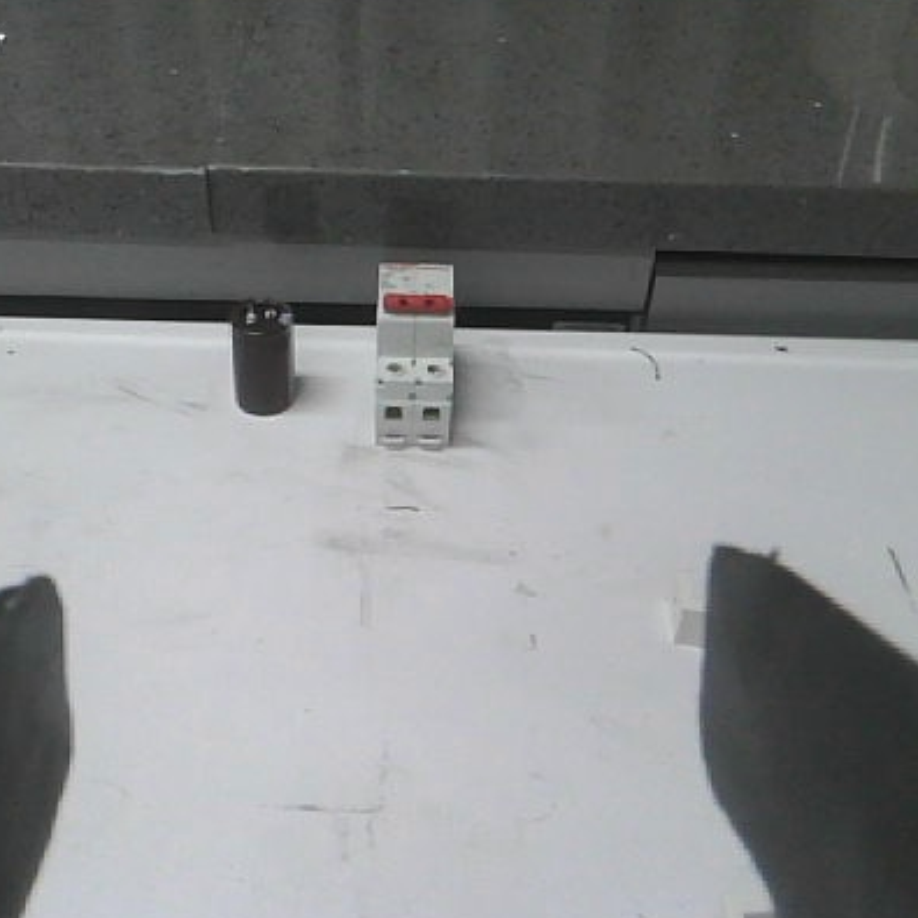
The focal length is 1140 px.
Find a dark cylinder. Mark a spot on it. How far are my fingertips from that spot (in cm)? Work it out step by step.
Where the fingertips would meet: pixel (401, 661), depth ≈ 11.7 cm
Dark cylinder: pixel (263, 321), depth ≈ 53.5 cm
Ahead = object depth − fingertip depth = 53.5 − 11.7 = 41.8 cm
Right of the fingertips ≈ -5.4 cm
Down from the fingertips ≈ -4.4 cm
Straight-line distance = √(ahead² + right² + down²) = √(41.8² + (-5.4)² + (-4.4)²) = 42.4 cm
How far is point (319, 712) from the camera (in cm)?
42.8
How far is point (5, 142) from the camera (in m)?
0.576
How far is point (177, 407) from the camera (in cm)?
56.4
